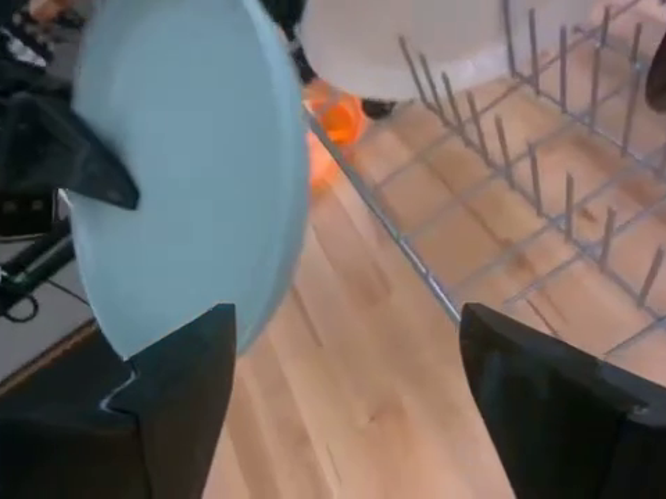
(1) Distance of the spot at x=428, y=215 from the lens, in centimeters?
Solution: 44.5 centimeters
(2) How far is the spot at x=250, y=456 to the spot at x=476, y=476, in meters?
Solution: 0.202 meters
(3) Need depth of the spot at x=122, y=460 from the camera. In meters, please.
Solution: 0.053 meters
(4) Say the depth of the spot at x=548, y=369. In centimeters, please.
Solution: 7.5 centimeters
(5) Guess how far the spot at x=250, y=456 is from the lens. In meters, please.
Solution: 0.416 meters
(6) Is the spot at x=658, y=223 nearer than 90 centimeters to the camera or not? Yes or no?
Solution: yes
